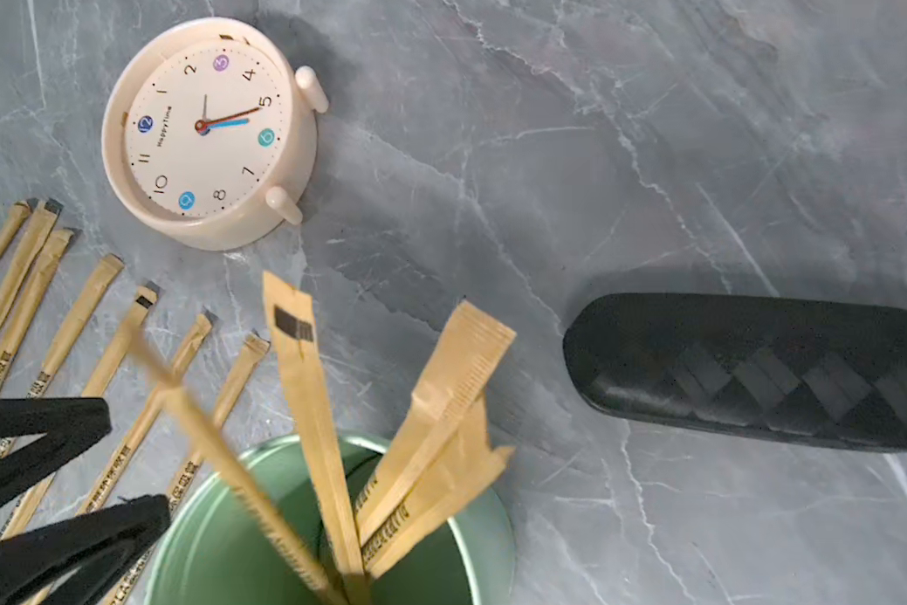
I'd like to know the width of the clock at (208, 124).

133 mm

